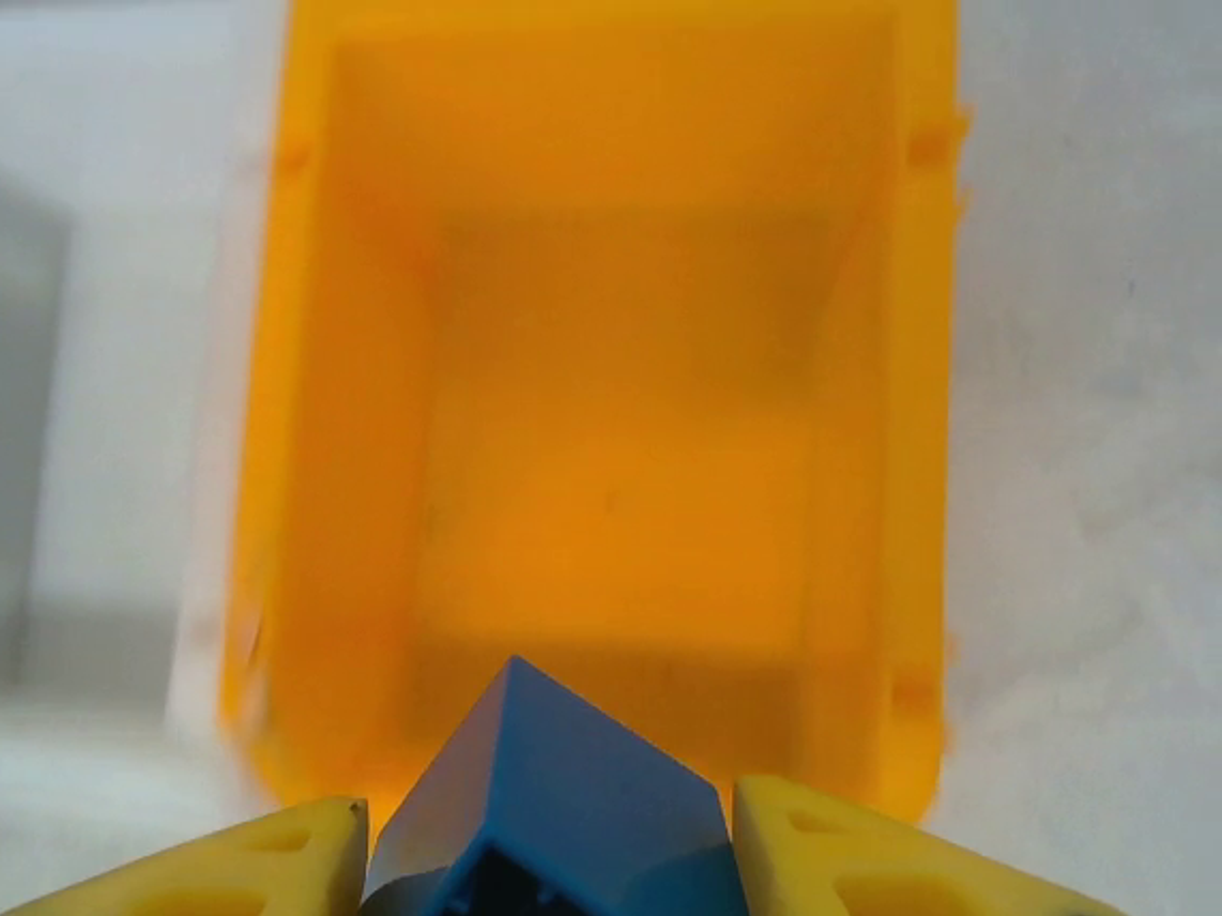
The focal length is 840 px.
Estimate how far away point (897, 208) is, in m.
0.140
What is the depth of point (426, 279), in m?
0.211
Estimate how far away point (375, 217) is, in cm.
17.8
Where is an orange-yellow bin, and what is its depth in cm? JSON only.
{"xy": [596, 416], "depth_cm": 21.7}
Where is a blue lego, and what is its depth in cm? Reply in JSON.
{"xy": [553, 887], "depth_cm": 6.6}
